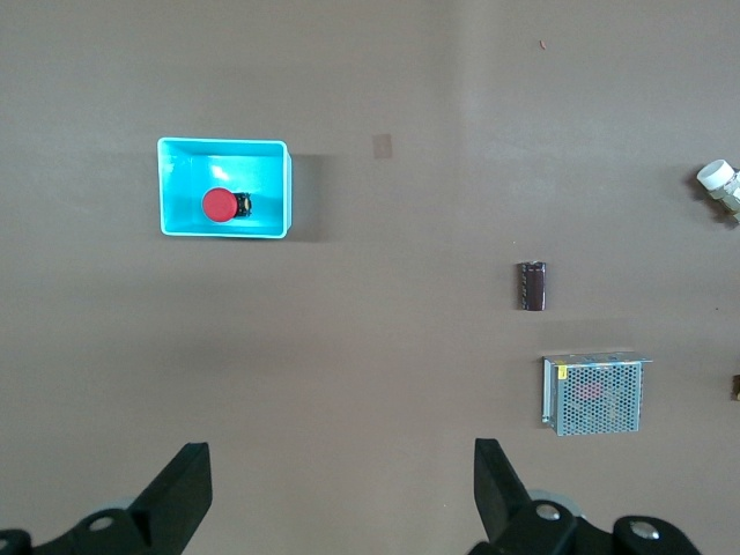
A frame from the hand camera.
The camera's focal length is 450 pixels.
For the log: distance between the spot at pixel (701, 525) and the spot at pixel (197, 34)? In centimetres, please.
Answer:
96.3 cm.
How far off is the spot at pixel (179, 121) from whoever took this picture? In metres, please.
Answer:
0.562 m.
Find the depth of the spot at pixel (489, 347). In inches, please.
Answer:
23.9 in.
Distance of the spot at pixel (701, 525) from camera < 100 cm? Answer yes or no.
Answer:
Yes.
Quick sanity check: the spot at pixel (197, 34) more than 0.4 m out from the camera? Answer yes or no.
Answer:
Yes.
